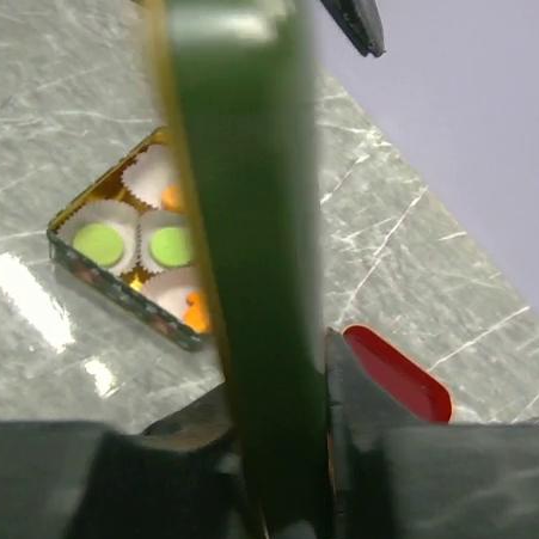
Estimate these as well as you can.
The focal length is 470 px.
Is the horizontal gap from the white cup at x=149, y=179 to the left edge bigger than half the image width? Answer in JSON. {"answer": "no"}
Placing a thin print of this photo face down on a lightbox and looking down through the paper, which side would the boxed cookies at x=99, y=245 appear on: right or left? Answer in JSON. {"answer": "right"}
